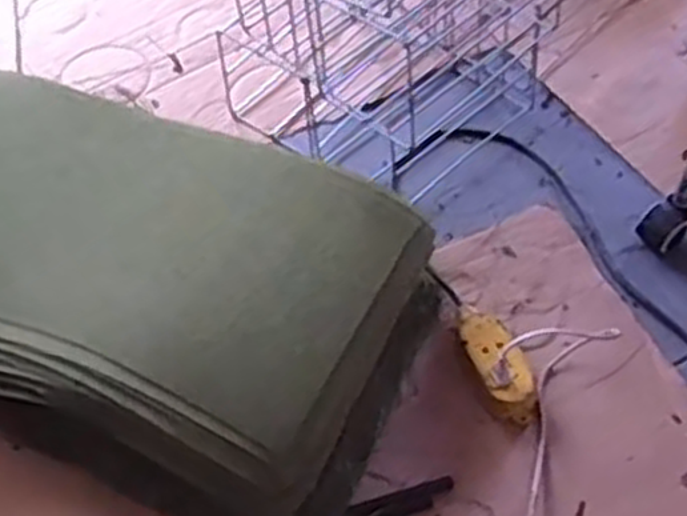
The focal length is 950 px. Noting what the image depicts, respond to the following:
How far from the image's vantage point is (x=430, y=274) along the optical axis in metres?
1.064

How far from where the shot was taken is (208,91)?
1282mm

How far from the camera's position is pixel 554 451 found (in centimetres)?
94.4

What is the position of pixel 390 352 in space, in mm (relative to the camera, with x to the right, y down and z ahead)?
(50, 100, 1003)

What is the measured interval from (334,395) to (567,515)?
0.835 feet

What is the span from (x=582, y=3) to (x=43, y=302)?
2.769ft

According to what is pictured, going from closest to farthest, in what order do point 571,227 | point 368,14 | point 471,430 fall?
point 471,430 < point 571,227 < point 368,14

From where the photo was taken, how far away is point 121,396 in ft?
2.746

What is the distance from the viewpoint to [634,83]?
4.070ft

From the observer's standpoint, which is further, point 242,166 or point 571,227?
point 571,227

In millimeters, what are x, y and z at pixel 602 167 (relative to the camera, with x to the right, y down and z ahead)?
(314, -109, 1160)

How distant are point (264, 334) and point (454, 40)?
557mm

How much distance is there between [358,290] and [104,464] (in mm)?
293

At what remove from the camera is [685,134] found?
1.170 m

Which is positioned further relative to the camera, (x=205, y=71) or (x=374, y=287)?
(x=205, y=71)

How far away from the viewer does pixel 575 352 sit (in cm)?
99.9

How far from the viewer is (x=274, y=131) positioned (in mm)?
1222

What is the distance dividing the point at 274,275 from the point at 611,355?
1.215 feet

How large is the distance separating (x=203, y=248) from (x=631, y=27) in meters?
0.730

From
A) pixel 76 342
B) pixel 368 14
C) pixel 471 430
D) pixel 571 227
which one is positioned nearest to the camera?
pixel 76 342

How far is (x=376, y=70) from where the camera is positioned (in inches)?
52.25

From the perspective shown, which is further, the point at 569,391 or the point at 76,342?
the point at 569,391

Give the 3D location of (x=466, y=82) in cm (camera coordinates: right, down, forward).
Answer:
(15.9, -22.6, 124.7)
